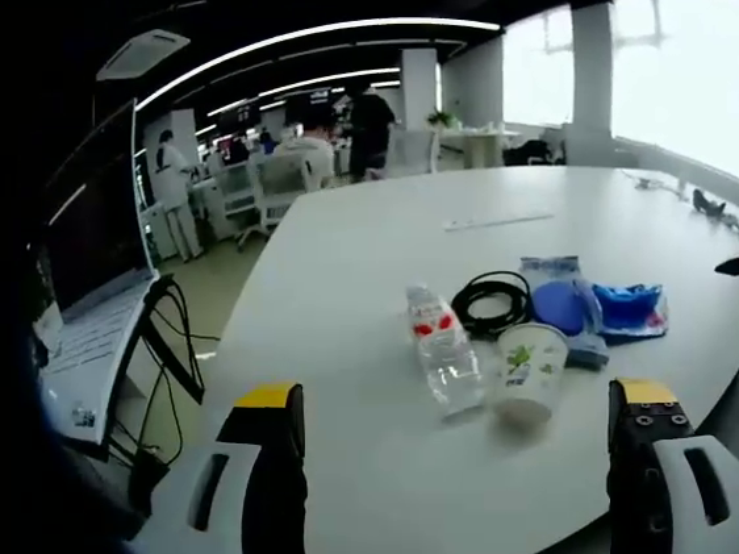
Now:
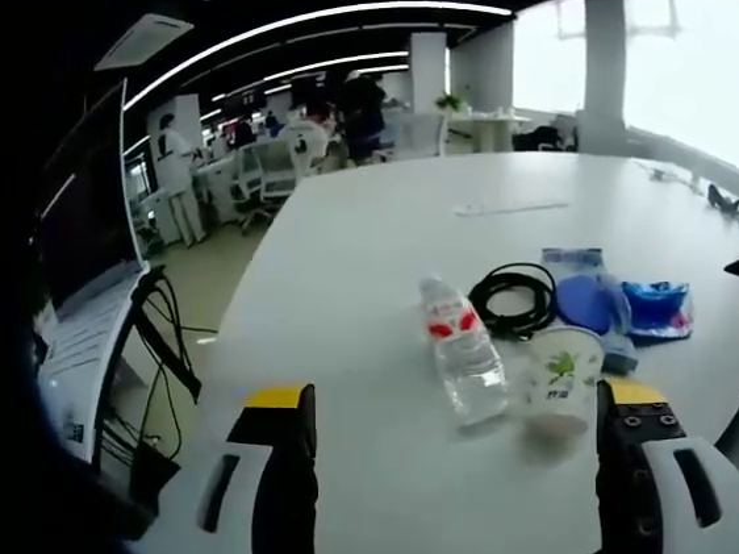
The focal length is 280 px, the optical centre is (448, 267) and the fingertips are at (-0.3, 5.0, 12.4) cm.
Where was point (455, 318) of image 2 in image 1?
[435, 319]
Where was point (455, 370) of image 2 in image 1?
[437, 366]
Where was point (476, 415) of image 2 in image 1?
[456, 405]
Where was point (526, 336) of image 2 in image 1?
[498, 335]
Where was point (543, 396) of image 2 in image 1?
[504, 385]
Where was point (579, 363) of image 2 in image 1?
[534, 354]
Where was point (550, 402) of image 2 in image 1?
[509, 389]
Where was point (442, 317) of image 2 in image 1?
[424, 318]
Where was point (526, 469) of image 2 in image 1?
[501, 454]
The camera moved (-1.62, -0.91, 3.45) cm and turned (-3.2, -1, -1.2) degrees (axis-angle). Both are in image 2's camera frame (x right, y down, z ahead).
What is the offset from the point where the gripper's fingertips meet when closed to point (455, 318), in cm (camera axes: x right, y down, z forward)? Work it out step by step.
Same point in image 1: (435, 319)
Lens distortion: small
Without the rotation = (435, 319) rotated by (3.2, 1, 1.2) degrees = (439, 303)
Shift in x = 439 - 455 = -16 px
Pixels from centre = 439 - 448 = -9 px
Depth = (focal length × move right - pixels from centre × move ahead) / shift = (280 × (-1.62) - (-9) × 3.45) / (-16) = (-453.6 - (-31.05)) / (-16) = -422.55 / (-16) = 26.4 cm
Right of the camera = (x - centre x) × depth / focal length = (455 - 448) × 26.4 / 280 = 0.7 cm
Down from the camera = (y - centre y) × depth / focal length = (318 - 267) × 26.4 / 280 = 4.8 cm
From the fingertips = (right, down, depth) - fingertips = (0.7, 4.8, 26.4) - (-0.3, 5.0, 12.4) = (1.0, -0.2, 14.0) cm
Between the fingers? no
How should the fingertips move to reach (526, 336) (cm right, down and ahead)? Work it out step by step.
Same point in image 1: (498, 335)
Lens distortion: too large to triangulate
Depth by eye ≈ 29.2 cm
Right of the camera ≈ 8.6 cm
Down from the camera ≈ 7.6 cm
From the fingertips = (right, down, depth) - fingertips = (8.6, 7.6, 29.2) - (-0.3, 5.0, 12.4) = (8.9, 2.6, 16.8) cm
Between the fingers? no
